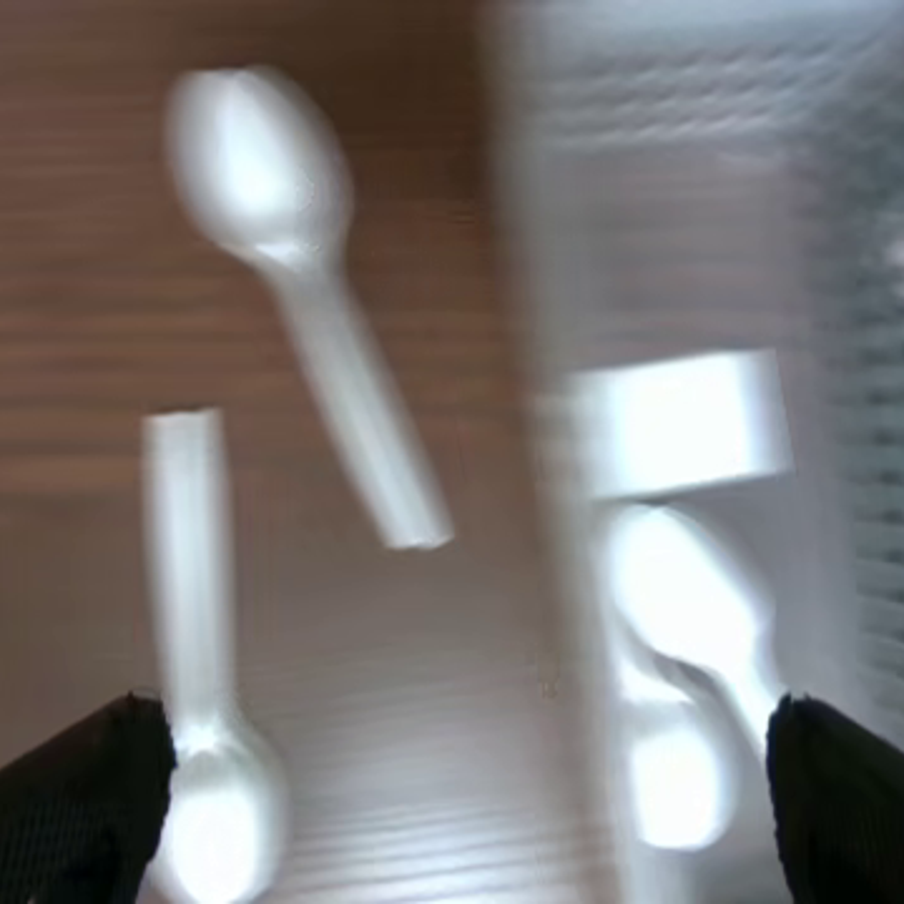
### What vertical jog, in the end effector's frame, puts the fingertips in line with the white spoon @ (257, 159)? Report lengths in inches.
Up by 1.6 in

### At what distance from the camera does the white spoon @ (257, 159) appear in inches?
10.5 in

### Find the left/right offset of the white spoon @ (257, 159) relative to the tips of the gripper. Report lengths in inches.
Left by 2.6 in

